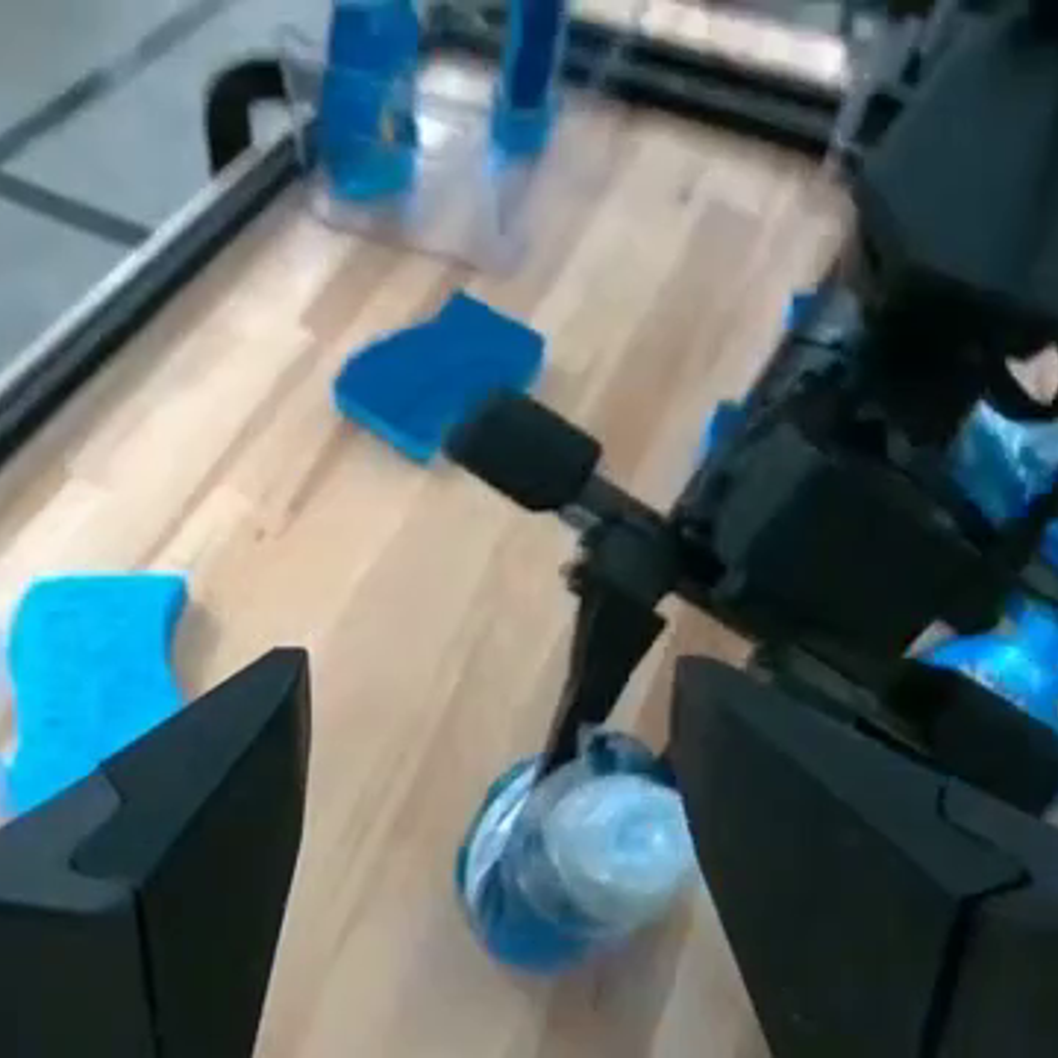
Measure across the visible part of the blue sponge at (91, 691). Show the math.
True span ≈ 6.4 cm
Opposite edges: (15, 690), (179, 693)
Span in the image = √((179 − 15)² + (693 − 690)²) = 164 px
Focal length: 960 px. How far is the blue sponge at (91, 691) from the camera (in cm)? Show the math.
Depth = focal length × true span / span in the image = 960 × 6.4 / 164 = 37.5 cm
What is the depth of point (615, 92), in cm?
70.5
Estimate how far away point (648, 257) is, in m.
0.59
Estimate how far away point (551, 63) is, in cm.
60.9
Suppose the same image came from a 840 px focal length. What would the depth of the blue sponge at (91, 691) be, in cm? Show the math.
Depth = focal length × true span / span in the image = 840 × 6.4 / 164 = 32.8 cm
